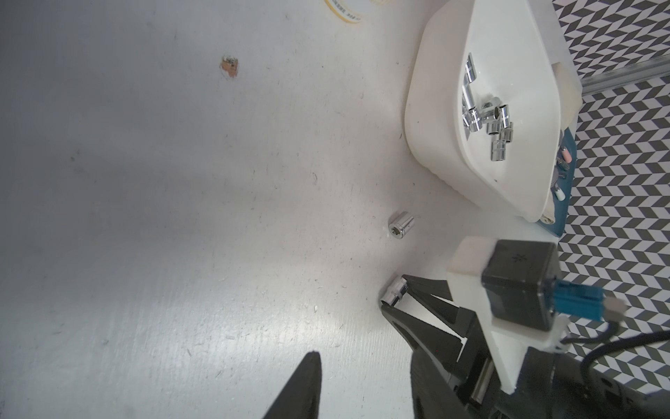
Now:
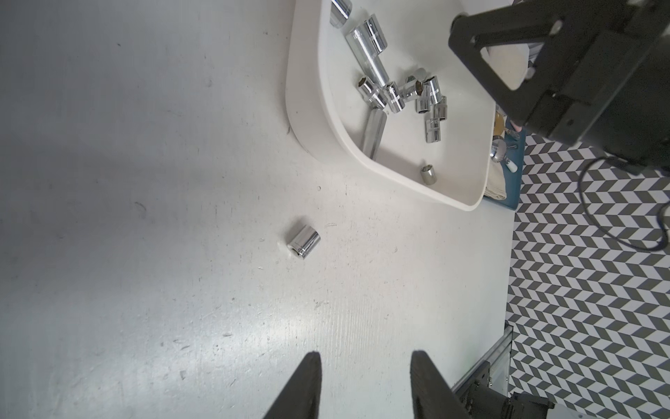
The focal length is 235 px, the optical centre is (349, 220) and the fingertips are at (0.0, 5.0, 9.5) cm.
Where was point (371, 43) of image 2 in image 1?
[466, 75]
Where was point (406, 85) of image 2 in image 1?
[484, 110]
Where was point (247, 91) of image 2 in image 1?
[381, 104]
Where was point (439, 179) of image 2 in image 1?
[501, 194]
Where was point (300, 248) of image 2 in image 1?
[401, 229]
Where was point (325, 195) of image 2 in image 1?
[416, 191]
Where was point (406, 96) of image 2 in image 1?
[483, 118]
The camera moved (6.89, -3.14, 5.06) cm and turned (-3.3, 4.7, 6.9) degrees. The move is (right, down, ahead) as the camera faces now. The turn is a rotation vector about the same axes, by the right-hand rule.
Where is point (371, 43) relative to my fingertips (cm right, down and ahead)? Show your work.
Same point in image 1: (466, 75)
Lens distortion: small
With the camera's turn undone = (466, 75) rotated by (3.3, -4.7, -6.9) degrees = (428, 49)
Shift in x = 428 − 371 = 57 px
Pixels from centre = 428 − 349 = 79 px
Depth = (focal length × move right − pixels from centre × move ahead) ÷ shift = (235 × 6.89 − 79 × 5.06) ÷ 57 = (1619.15 − 399.74) ÷ 57 = 1219.41 ÷ 57 = 21.4 cm
Right of the camera ≈ 2.0 cm
Down from the camera ≈ -15.2 cm
Offset = (right, down, depth) − fingertips = (2.0, -15.2, 21.4) − (0.0, 5.0, 9.5) = (2.0, -20.2, 11.9) cm
Between the fingers? no
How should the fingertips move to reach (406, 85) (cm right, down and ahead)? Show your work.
Same point in image 1: (484, 110)
Lens distortion: small
With the camera's turn undone = (484, 110) rotated by (3.3, -4.7, -6.9) degrees = (449, 84)
Shift in x = 449 − 406 = 43 px
Pixels from centre = 449 − 349 = 100 px
Depth = (focal length × move right − pixels from centre × move ahead) ÷ shift = (235 × 6.89 − 100 × 5.06) ÷ 43 = (1619.15 − 506) ÷ 43 = 1113.15 ÷ 43 = 25.9 cm
Right of the camera ≈ 6.2 cm
Down from the camera ≈ -14.1 cm
Offset = (right, down, depth) − fingertips = (6.2, -14.1, 25.9) − (0.0, 5.0, 9.5) = (6.2, -19.1, 16.4) cm
Between the fingers? no
